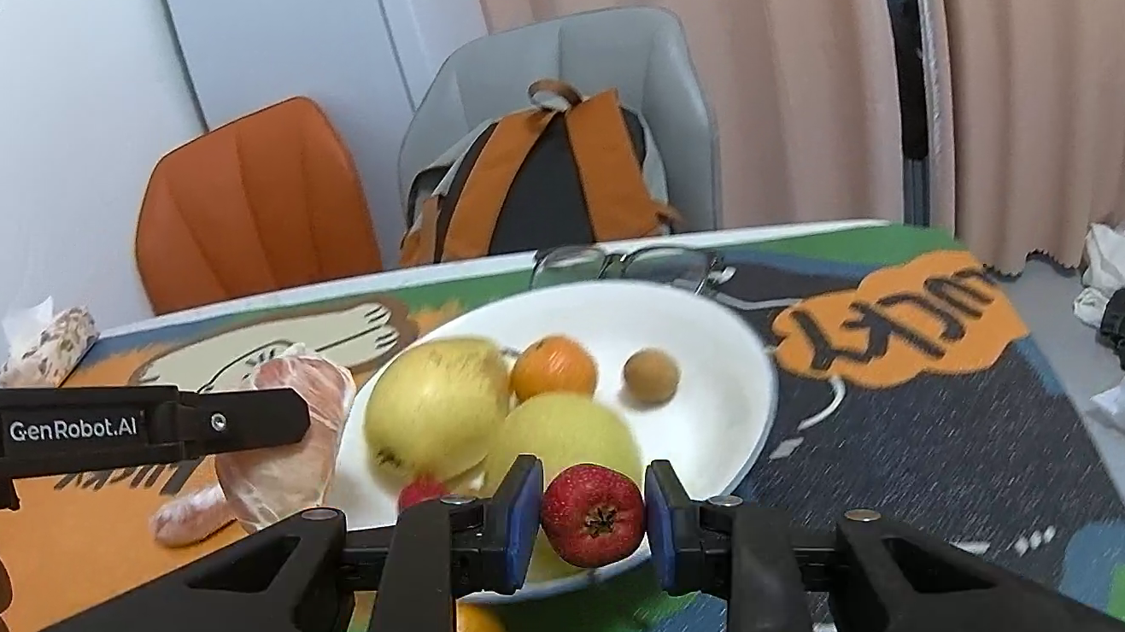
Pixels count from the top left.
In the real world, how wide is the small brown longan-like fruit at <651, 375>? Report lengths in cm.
Maybe 2.7 centimeters.
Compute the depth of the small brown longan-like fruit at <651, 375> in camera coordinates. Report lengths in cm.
Somewhere near 30.0 centimeters.
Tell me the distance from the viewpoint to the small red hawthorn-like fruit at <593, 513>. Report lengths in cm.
Close to 11.9 centimeters.
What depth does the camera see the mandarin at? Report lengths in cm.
Looks like 30.1 centimeters.
